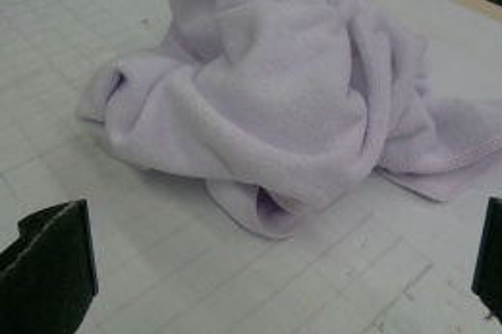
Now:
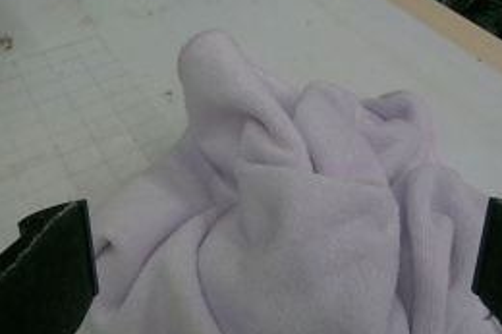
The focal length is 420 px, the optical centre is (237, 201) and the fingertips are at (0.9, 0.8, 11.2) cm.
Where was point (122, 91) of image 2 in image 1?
[103, 23]
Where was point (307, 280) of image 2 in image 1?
[284, 66]
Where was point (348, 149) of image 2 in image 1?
out of view
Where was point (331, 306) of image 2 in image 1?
[304, 80]
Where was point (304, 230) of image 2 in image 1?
[276, 33]
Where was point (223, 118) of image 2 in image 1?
out of view
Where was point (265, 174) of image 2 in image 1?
[240, 9]
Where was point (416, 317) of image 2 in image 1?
[368, 91]
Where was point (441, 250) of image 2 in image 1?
[381, 49]
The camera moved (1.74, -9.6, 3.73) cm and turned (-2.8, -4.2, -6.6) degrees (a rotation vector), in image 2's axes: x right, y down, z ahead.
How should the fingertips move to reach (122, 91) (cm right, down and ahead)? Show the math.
Match in image 1: (103, 23)
Lens distortion: small
With the camera's turn undone = (103, 23) rotated by (2.8, 4.2, 6.6) degrees = (156, -11)
Disparity in y = -11 - 91 = -102 px
Pixels from centre = -11 - 201 = -212 px
Depth = (focal length * move down - pixels from centre * move ahead) / disparity = (420 * (-9.6) - (-212) * 3.73) / (-102) = (-4032 - (-790.76)) / (-102) = -3241.24 / (-102) = 31.8 cm
Right of the camera = (x - centre x) * depth / focal length = (122 - 237) * 31.8 / 420 = -8.7 cm
Down from the camera = (y - centre y) * depth / focal length = (91 - 201) * 31.8 / 420 = -8.3 cm
From the fingertips = (right, down, depth) - fingertips = (-8.7, -8.3, 31.8) - (0.9, 0.8, 11.2) = (-9.6, -9.1, 20.6) cm
Is that point where the fingertips would close? no
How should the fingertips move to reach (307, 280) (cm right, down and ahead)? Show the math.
Match in image 1: (284, 66)
Lens distortion: small
With the camera's turn undone = (284, 66) rotated by (2.8, 4.2, 6.6) degrees = (333, 49)
Disparity in y = 49 - 280 = -231 px
Pixels from centre = 49 - 201 = -152 px
Depth = (focal length * move down - pixels from centre * move ahead) / disparity = (420 * (-9.6) - (-152) * 3.73) / (-231) = (-4032 - (-566.96)) / (-231) = -3465.04 / (-231) = 15.0 cm
Right of the camera = (x - centre x) * depth / focal length = (307 - 237) * 15.0 / 420 = 2.5 cm
Down from the camera = (y - centre y) * depth / focal length = (280 - 201) * 15.0 / 420 = 2.8 cm
From the fingertips = (right, down, depth) - fingertips = (2.5, 2.8, 15.0) - (0.9, 0.8, 11.2) = (1.6, 2.0, 3.8) cm
Is that point where the fingertips would close? no
